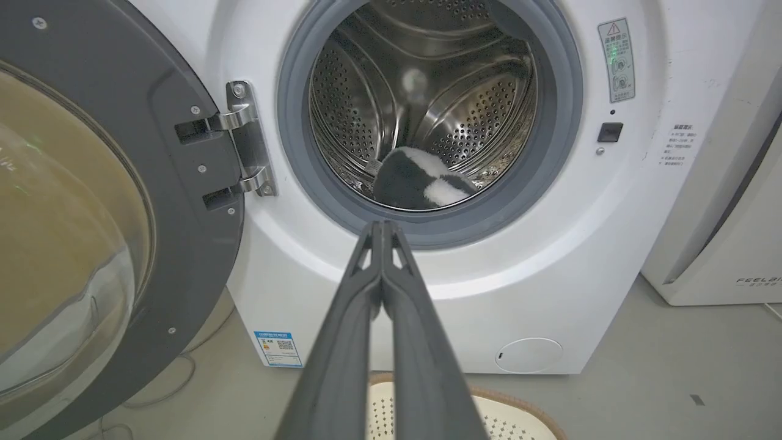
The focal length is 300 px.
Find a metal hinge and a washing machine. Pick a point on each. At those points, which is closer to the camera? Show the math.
Metal hinge: pixel (240, 123), depth ≈ 32.4 cm
Washing machine: pixel (204, 113), depth ≈ 28.6 cm
Compare the depths: 28.6 < 32.4
Closer: washing machine
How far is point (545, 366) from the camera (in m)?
0.53
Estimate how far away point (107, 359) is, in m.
0.24
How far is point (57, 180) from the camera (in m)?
0.18
